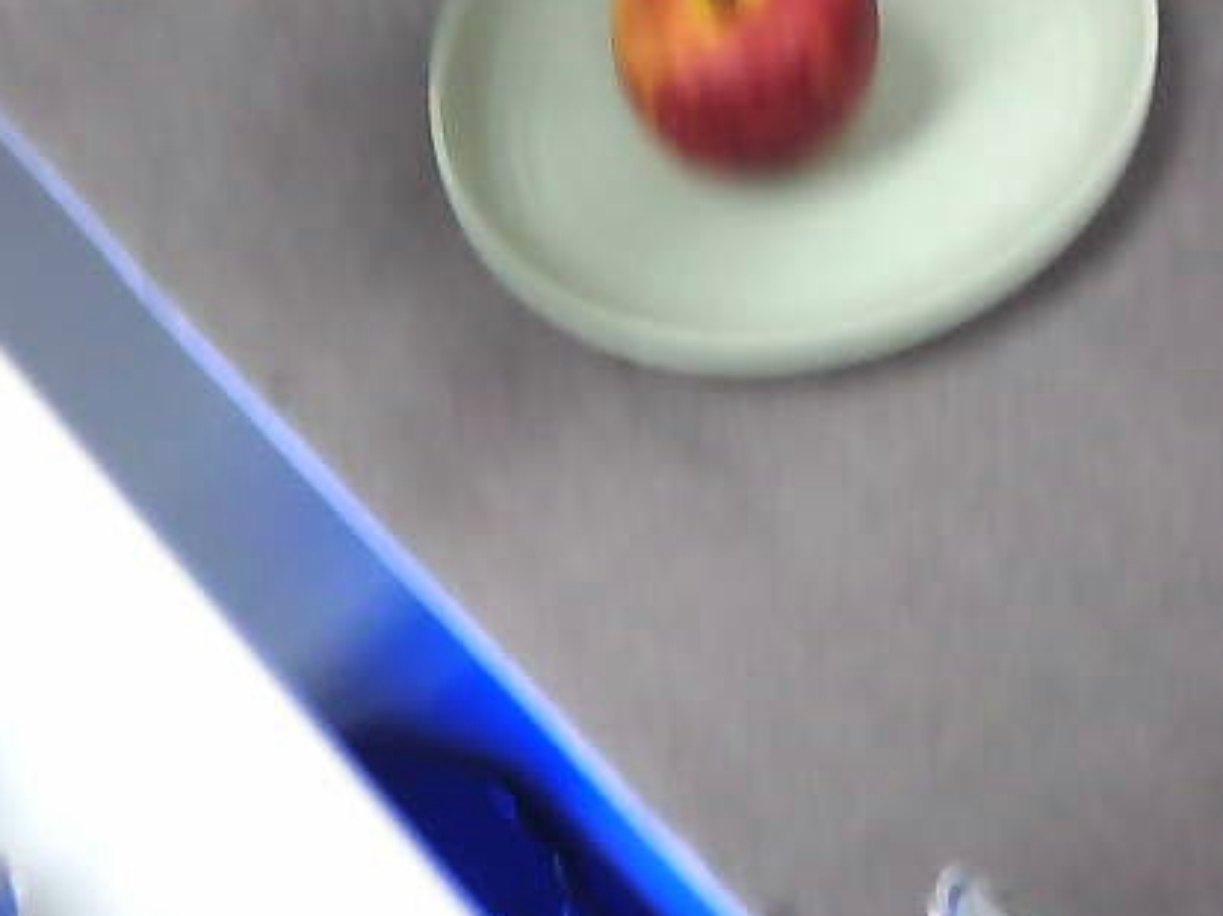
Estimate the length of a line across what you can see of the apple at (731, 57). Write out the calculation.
Real size ≈ 6.9 cm
Endpoints: (615, 57), (875, 57)
Apparent size = 875 − 615 = 260 px
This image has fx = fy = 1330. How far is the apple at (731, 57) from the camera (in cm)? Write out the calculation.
Distance = focal length × real size / apparent size = 1330 × 6.9 / 260 = 35.3 cm
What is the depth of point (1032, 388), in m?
0.353
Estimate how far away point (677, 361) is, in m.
0.375
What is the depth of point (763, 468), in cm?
36.4
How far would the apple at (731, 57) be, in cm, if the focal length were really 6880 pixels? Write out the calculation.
Distance = focal length × real size / apparent size = 6880 × 6.9 / 260 = 182.6 cm
